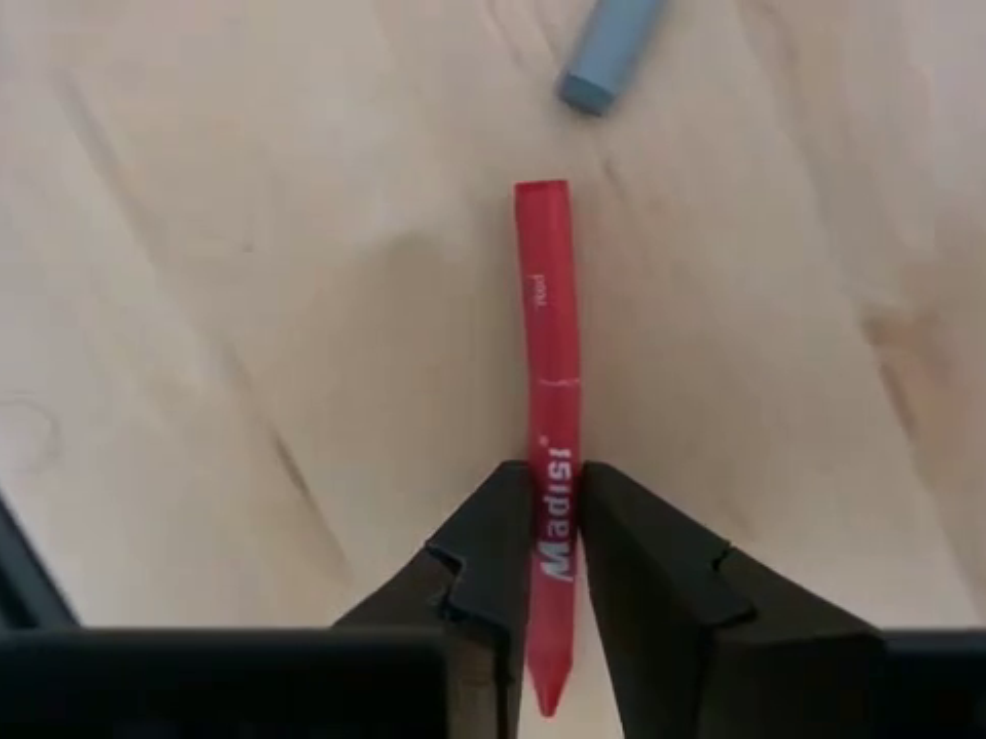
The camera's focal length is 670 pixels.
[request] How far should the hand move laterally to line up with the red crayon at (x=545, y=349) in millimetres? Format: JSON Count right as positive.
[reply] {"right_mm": -5}
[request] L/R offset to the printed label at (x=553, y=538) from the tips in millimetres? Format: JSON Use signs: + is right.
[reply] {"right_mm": -3}
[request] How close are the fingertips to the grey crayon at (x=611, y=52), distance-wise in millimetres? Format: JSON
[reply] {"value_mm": 65}
